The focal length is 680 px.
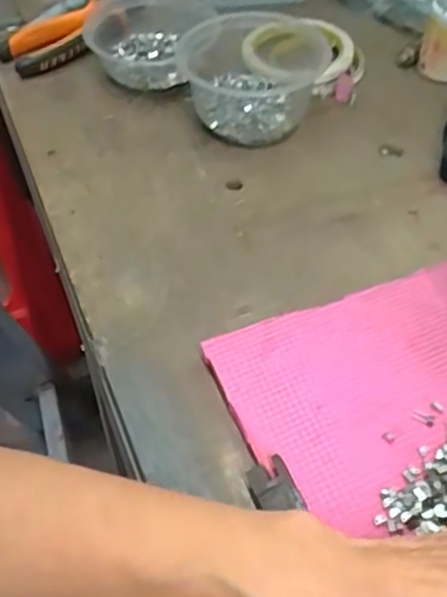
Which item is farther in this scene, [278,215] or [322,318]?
[278,215]

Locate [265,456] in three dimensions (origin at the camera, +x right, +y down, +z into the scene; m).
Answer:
(0.022, 0.083, 0.360)

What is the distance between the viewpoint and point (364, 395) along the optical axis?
15.22 inches

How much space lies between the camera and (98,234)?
474 mm

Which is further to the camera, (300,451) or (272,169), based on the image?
(272,169)

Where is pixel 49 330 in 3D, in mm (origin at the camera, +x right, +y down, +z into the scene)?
(-299, 55, 1164)

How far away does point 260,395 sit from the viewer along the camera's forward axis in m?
0.381

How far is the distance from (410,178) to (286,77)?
13.5 cm

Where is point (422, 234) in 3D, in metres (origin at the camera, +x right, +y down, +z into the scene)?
(0.138, -0.044, 0.479)

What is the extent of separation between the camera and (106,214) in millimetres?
486

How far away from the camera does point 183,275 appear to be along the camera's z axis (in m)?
0.450

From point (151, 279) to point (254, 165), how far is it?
140mm

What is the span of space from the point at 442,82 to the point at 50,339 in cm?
80.2

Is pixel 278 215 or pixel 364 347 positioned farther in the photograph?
pixel 278 215

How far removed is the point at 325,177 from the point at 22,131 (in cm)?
24.8

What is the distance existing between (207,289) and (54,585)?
0.221m

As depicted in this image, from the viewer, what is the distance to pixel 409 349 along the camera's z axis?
0.407m

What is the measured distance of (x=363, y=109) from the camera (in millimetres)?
566

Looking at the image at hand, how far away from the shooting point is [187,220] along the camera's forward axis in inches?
18.96

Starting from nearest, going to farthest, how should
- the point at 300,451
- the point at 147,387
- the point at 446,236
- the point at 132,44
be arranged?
the point at 300,451 < the point at 147,387 < the point at 446,236 < the point at 132,44

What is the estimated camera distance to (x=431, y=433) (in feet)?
1.217

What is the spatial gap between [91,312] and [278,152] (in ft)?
0.669

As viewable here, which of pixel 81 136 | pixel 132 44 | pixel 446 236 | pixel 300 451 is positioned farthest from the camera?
pixel 132 44
